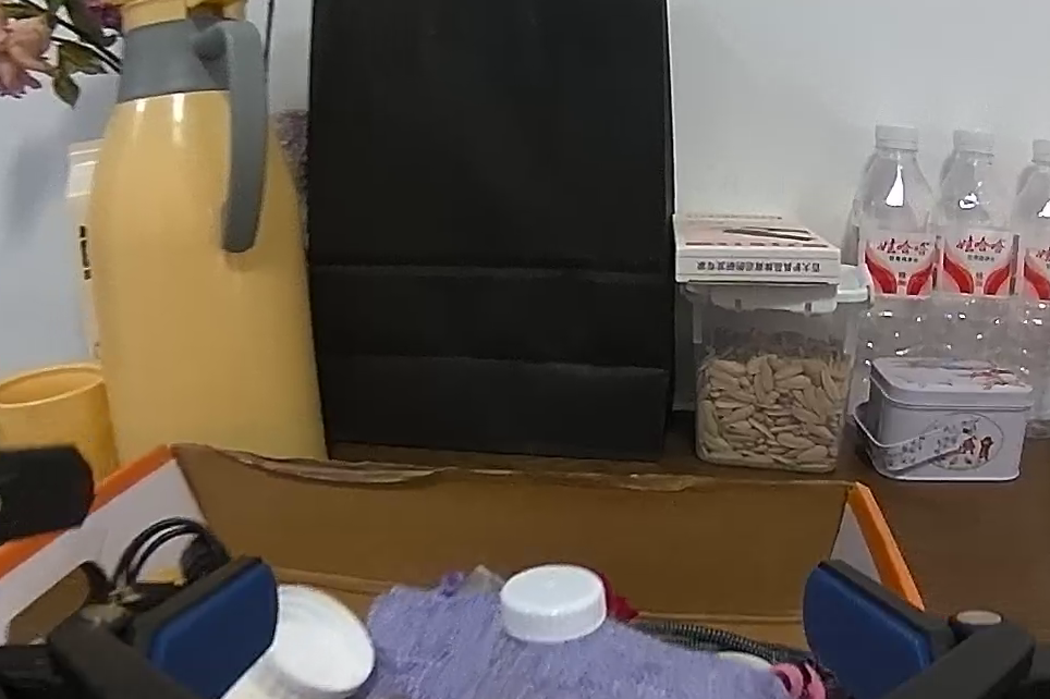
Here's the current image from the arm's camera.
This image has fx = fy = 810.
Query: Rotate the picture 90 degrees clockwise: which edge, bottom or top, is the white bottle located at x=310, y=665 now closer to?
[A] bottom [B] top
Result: [B]
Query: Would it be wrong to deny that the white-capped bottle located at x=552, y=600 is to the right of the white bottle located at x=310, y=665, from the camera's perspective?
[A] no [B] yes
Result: [B]
